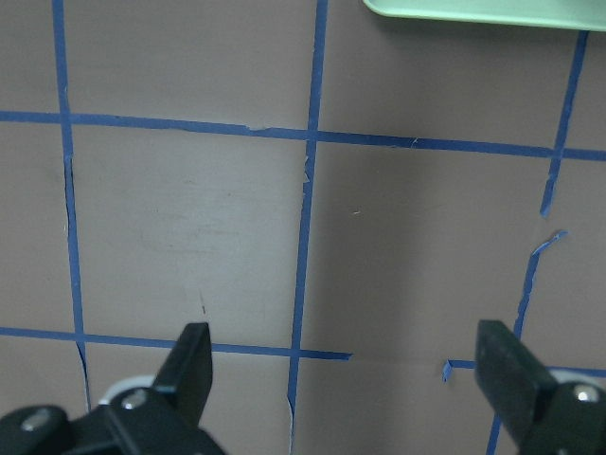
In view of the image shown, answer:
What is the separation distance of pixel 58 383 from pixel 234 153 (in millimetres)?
336

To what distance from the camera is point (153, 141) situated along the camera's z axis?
429mm

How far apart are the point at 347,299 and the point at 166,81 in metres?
0.280

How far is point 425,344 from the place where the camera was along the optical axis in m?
0.484

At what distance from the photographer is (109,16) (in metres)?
0.401

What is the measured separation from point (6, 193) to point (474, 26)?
0.480m

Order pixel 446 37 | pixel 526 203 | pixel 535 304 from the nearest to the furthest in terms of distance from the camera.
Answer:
pixel 446 37 → pixel 526 203 → pixel 535 304

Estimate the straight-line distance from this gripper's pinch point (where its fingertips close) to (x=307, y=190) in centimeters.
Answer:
29.1

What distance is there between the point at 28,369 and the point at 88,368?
0.226ft

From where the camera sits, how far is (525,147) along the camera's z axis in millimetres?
428

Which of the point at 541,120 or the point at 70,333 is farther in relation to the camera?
the point at 70,333

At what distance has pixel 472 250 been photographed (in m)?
0.456

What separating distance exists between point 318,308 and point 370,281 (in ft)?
0.207

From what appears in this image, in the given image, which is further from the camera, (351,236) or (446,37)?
(351,236)

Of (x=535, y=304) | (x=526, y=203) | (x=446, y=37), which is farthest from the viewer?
(x=535, y=304)

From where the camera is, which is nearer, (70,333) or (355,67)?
(355,67)

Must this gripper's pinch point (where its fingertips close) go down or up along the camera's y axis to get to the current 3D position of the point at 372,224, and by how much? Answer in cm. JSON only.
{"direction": "up", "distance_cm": 4.0}

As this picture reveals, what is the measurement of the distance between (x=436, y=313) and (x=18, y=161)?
45.2 cm

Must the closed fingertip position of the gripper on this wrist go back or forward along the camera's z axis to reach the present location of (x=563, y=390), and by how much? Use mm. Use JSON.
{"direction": "back", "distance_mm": 57}

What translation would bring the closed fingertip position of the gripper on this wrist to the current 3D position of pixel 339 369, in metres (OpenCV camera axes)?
(0.020, 0.121, 0.334)

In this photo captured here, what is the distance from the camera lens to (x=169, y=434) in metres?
0.082

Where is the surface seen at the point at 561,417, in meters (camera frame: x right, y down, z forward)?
(0.051, 0.039, 0.090)

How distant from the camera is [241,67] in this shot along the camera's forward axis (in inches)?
16.19

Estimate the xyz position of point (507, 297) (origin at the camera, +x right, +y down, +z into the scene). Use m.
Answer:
(0.209, 0.076, 0.469)

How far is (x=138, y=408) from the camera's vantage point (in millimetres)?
96

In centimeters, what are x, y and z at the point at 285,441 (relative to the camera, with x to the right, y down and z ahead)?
(-3.0, 25.2, 51.9)

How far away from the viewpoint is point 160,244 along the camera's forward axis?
45.5 cm
